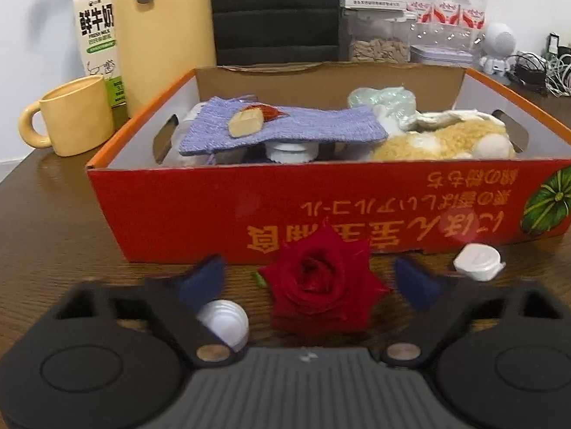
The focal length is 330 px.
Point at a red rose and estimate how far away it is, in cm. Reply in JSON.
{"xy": [324, 286], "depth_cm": 13.7}
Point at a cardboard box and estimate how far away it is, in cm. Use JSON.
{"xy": [237, 212], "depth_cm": 15.9}
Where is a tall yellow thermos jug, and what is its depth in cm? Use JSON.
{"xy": [163, 11], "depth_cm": 32.1}
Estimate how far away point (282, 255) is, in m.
0.150
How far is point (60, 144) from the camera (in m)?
0.308
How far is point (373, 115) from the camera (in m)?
0.249
